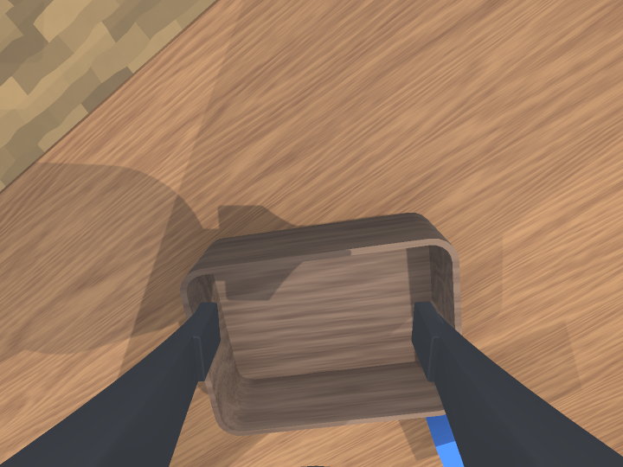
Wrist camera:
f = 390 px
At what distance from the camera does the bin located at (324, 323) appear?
About 29.0 centimeters.
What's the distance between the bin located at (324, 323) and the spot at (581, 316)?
About 19.1 centimeters.
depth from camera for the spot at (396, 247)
About 21.5 centimeters.
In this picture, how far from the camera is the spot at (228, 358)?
About 28.8 centimeters.
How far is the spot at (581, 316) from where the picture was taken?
About 28.7 centimeters.
